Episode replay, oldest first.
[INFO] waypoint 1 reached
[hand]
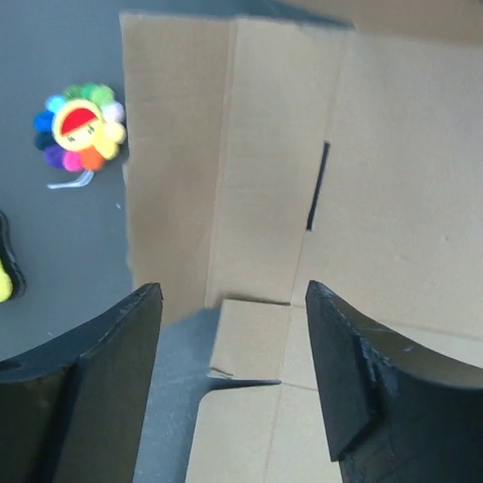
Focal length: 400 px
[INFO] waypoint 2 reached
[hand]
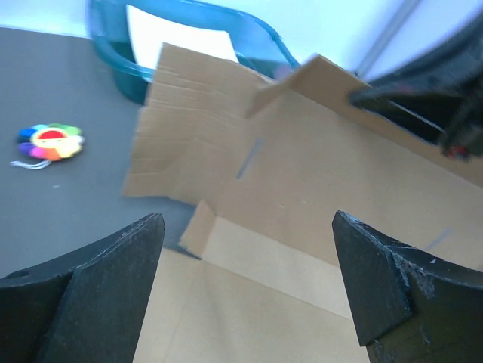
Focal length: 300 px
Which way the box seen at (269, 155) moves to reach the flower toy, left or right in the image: left.
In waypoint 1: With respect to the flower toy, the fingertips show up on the right side of the frame.
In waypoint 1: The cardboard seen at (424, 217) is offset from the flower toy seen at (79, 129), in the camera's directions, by 25.2 cm right, 6.5 cm down and 0.0 cm back.
